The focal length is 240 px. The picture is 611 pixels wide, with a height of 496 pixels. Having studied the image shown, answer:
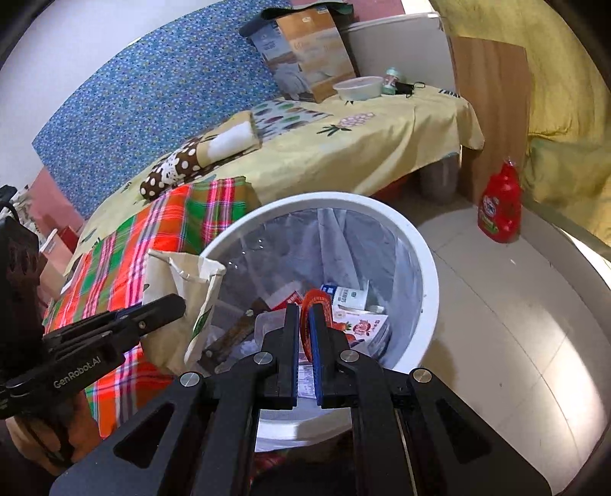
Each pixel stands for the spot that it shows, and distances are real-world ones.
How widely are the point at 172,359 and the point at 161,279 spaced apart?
0.06m

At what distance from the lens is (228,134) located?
0.66 metres

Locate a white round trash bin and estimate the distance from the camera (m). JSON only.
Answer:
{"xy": [424, 259], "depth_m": 0.159}

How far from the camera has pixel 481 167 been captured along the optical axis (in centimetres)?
64.9

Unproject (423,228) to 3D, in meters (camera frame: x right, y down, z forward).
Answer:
(0.474, -0.100, 0.804)

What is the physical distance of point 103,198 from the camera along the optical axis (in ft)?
3.78

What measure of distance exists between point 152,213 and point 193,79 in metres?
1.15

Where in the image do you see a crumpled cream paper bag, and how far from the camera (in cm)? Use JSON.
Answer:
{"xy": [182, 282], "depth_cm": 15.4}

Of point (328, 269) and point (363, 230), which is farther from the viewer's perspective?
point (328, 269)

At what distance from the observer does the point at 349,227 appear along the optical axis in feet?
0.85

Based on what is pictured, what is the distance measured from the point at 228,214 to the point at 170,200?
0.13 m

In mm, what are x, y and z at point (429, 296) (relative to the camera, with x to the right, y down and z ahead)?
(88, 28, 139)

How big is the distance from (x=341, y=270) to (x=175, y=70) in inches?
57.13

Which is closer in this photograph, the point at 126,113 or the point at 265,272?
the point at 265,272

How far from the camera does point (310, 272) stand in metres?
0.32

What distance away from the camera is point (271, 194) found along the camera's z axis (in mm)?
559

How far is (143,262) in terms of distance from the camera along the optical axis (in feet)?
0.93

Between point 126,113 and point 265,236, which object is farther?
point 126,113

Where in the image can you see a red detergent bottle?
[500, 206]

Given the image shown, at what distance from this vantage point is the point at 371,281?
28.8 centimetres
